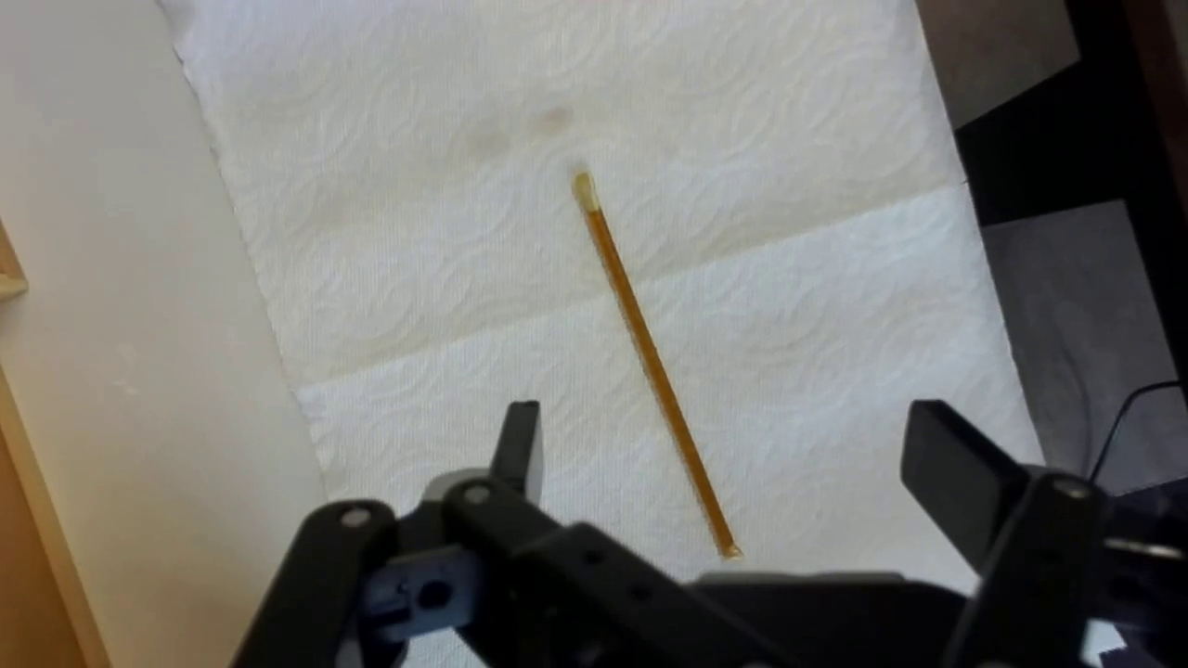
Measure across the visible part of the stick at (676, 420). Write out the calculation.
Physical span ≈ 16.4 cm
Edges: (577, 172), (731, 558)
Span in the image = √((731 - 577)² + (558 - 172)²) = 416 px
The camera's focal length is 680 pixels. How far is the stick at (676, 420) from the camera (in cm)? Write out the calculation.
Distance from the camera = focal length · physical span / span in the image = 680 · 16.4 / 416 = 26.8 cm
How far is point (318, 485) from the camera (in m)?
0.291
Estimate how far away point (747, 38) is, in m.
0.256
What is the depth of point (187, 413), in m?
0.297
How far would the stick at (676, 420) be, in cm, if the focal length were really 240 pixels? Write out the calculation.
Distance from the camera = focal length · physical span / span in the image = 240 · 16.4 / 416 = 9.5 cm
